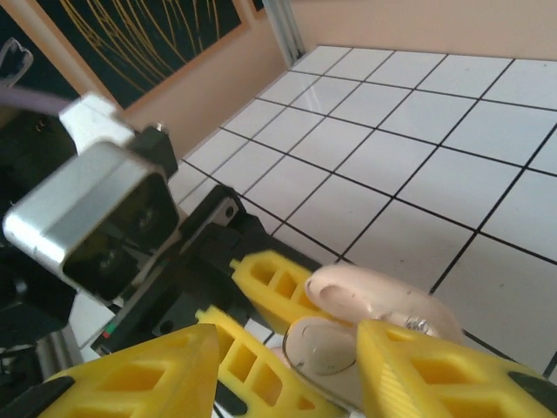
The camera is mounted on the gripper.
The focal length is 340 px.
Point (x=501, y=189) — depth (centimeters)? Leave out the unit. 36.7
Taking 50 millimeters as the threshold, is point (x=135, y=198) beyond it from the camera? Yes.
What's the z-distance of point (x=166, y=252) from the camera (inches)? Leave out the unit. 6.4
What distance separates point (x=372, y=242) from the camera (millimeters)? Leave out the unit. 385
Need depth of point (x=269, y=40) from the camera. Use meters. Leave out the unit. 0.776
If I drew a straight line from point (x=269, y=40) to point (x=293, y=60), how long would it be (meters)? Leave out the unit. 0.078
